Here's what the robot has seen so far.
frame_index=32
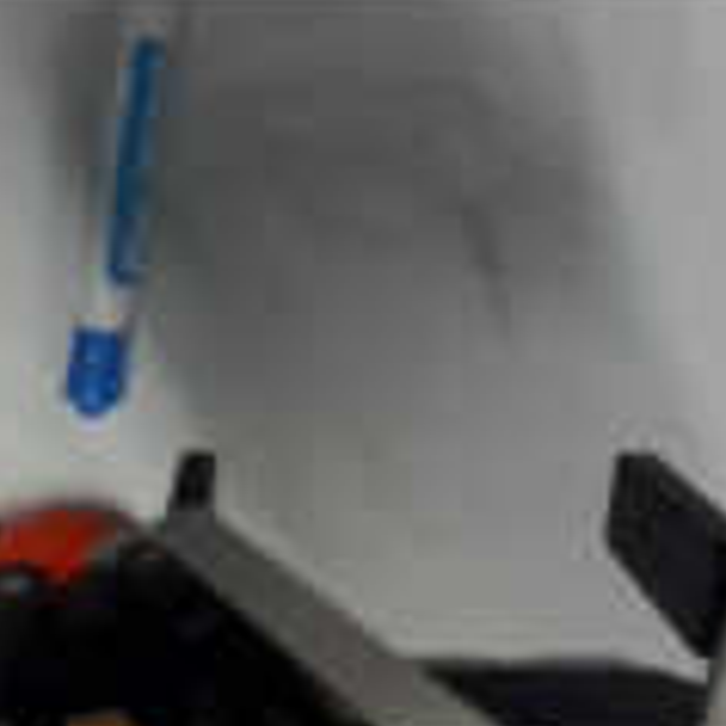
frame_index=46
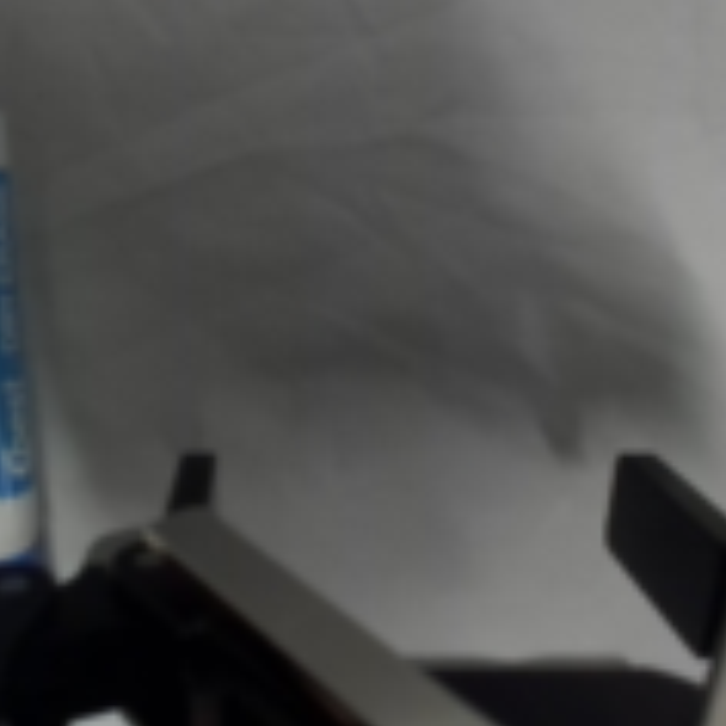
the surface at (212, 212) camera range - 15.0 cm
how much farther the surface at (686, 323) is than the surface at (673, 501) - 4.0 cm
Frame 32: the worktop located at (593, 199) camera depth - 23.6 cm
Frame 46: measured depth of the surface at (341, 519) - 16.9 cm
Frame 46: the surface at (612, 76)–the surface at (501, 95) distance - 2.2 cm
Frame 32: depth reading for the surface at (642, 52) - 22.7 cm
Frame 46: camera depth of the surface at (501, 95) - 15.4 cm
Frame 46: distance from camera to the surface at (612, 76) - 15.7 cm
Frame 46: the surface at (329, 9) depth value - 14.5 cm
